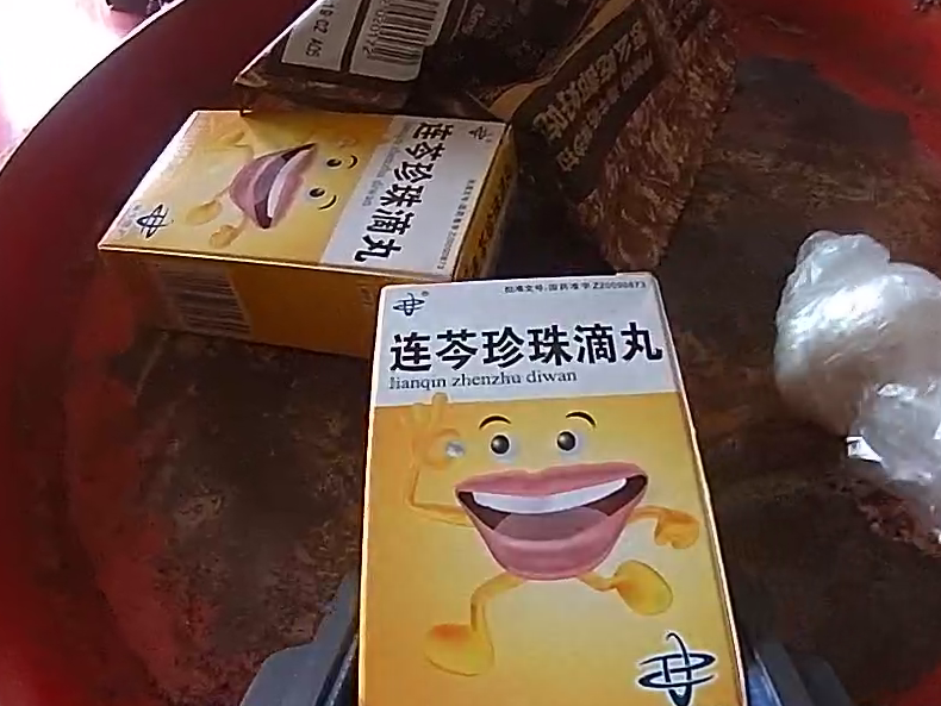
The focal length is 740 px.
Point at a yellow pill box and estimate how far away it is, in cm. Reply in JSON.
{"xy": [548, 533], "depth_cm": 10.3}
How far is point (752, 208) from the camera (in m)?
0.189
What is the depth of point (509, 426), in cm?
11.4
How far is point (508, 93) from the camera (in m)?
0.160
